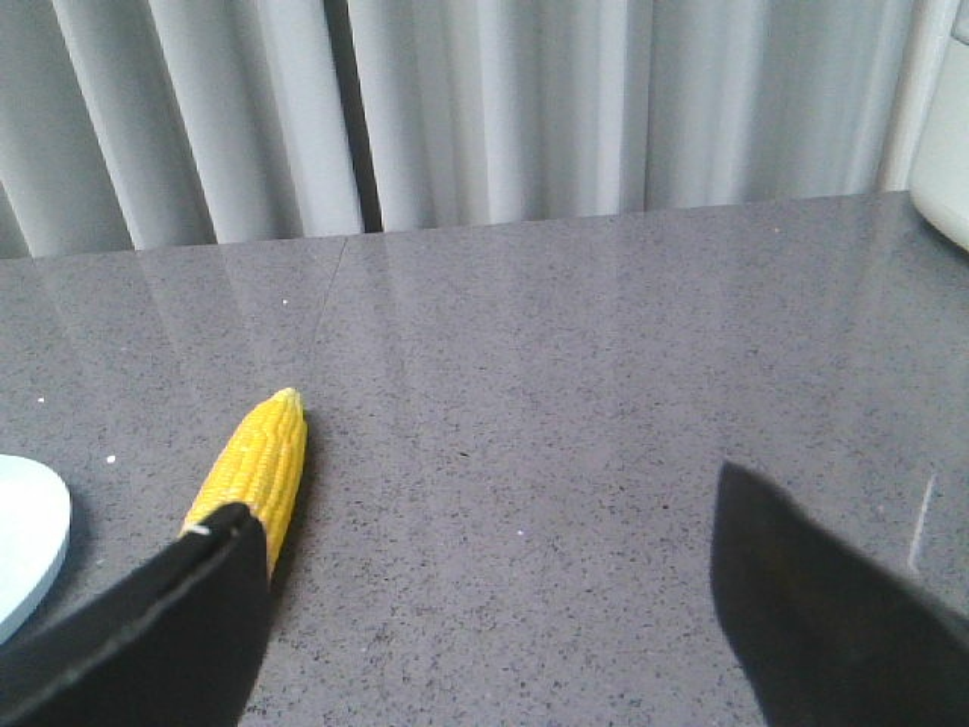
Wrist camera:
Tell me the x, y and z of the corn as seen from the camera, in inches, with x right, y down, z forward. [-4.7, 2.6, 15.8]
